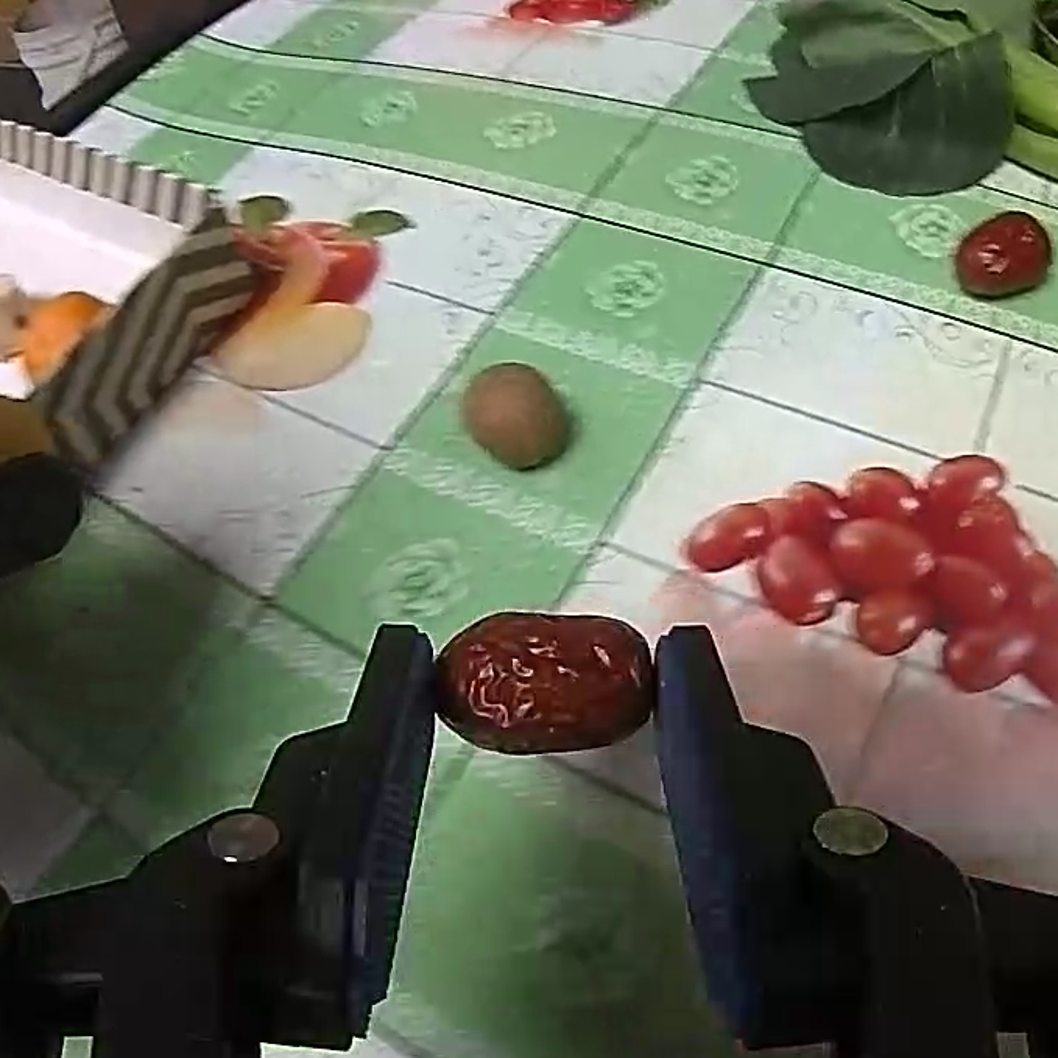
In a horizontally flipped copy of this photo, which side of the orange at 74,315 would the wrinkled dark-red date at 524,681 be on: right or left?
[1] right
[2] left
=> [2] left
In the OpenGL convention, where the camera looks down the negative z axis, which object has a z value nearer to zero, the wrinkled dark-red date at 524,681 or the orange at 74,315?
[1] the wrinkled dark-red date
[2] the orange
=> [1] the wrinkled dark-red date
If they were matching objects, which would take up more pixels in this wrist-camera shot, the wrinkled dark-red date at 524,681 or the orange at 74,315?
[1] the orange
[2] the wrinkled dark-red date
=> [2] the wrinkled dark-red date
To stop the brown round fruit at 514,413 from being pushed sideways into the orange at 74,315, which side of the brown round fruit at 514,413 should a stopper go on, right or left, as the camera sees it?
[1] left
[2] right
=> [1] left
